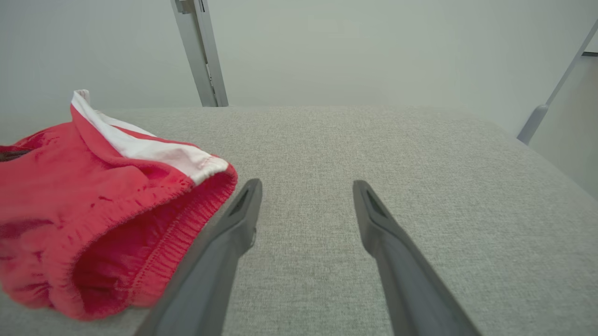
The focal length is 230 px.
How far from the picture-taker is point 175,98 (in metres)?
0.635

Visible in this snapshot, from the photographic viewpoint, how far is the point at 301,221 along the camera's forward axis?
175 mm

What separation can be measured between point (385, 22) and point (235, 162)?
0.516 meters

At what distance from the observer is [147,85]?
2.004 ft

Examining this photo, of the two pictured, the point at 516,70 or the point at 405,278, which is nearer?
the point at 405,278

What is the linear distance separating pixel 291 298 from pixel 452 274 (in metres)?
0.104

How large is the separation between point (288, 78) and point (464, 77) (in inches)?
18.53

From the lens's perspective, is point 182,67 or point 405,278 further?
point 182,67

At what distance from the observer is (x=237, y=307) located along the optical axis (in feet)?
0.428

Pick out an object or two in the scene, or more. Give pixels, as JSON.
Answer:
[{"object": "garment", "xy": [93, 200]}]

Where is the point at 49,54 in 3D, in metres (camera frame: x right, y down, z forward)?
(-0.643, -0.289, 0.553)

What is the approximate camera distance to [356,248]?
0.159m

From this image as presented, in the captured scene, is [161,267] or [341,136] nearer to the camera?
[161,267]

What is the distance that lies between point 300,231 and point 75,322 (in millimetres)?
142

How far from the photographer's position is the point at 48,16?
500 millimetres

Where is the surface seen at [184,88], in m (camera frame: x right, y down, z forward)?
(-0.311, -0.213, 0.618)

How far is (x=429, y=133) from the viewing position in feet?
0.930

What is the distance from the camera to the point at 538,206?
192 mm
